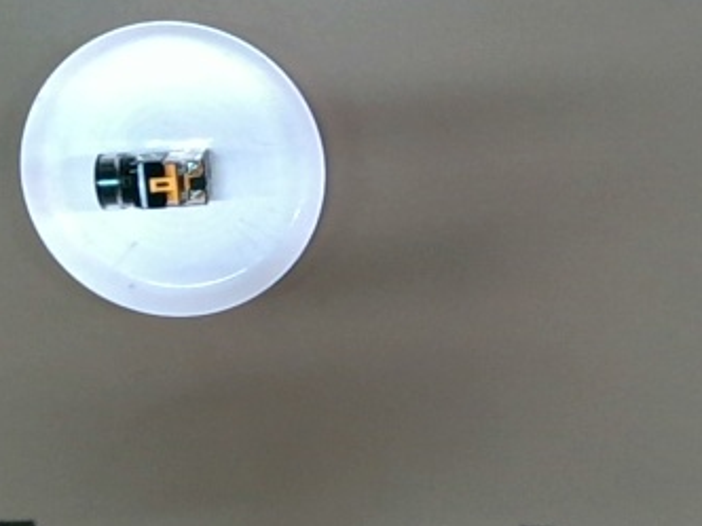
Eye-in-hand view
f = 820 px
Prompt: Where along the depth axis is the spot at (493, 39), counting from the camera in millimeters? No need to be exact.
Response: 507 mm.

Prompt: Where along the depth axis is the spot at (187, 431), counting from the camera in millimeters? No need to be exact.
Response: 568 mm.

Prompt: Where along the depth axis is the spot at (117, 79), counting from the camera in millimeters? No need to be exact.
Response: 491 mm.

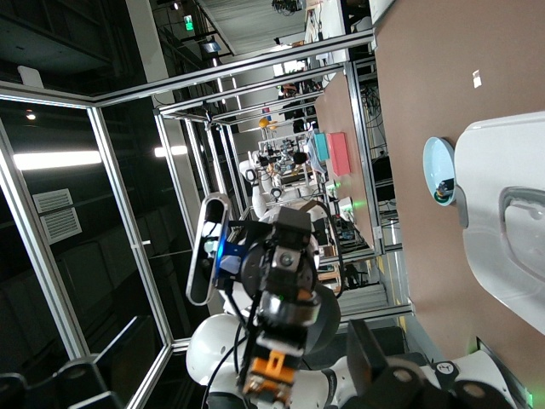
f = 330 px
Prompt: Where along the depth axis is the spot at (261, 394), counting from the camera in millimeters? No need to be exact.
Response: 298 mm.

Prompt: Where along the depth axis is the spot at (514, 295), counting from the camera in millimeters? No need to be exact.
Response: 376 mm.

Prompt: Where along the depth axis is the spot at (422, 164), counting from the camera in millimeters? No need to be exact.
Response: 1015 mm.

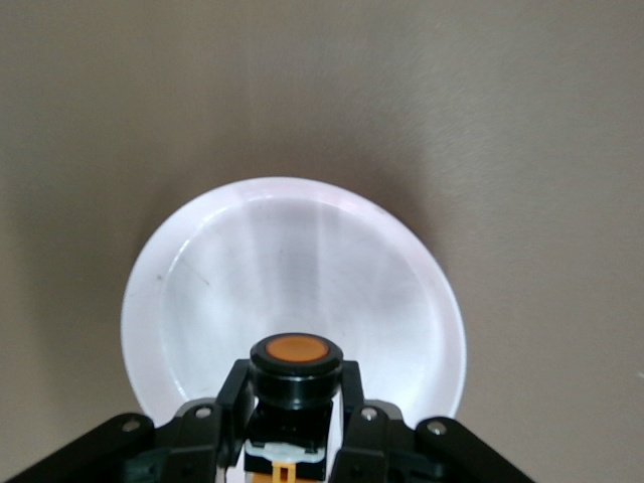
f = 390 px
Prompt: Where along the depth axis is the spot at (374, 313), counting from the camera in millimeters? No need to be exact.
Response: 208 mm.

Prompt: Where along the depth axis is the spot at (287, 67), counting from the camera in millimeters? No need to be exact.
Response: 195 mm.

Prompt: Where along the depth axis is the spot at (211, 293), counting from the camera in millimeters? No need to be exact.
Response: 215 mm.

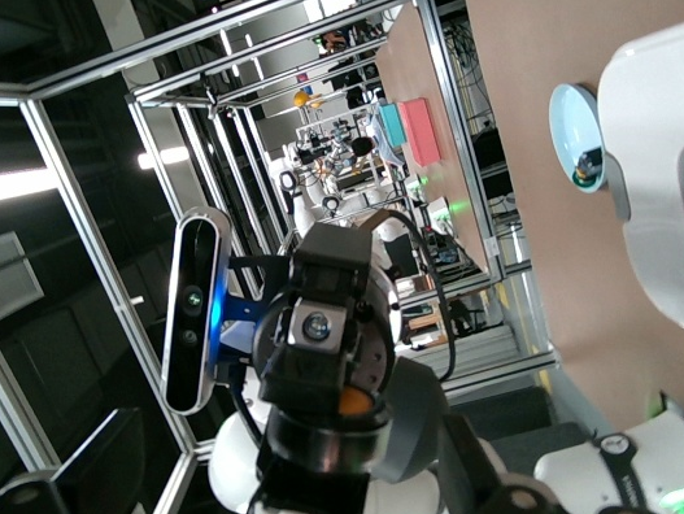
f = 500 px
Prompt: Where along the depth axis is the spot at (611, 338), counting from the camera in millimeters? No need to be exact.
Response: 984 mm.

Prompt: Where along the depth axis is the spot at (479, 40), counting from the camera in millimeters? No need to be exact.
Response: 1254 mm.

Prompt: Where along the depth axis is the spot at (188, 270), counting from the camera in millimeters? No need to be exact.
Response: 266 mm.

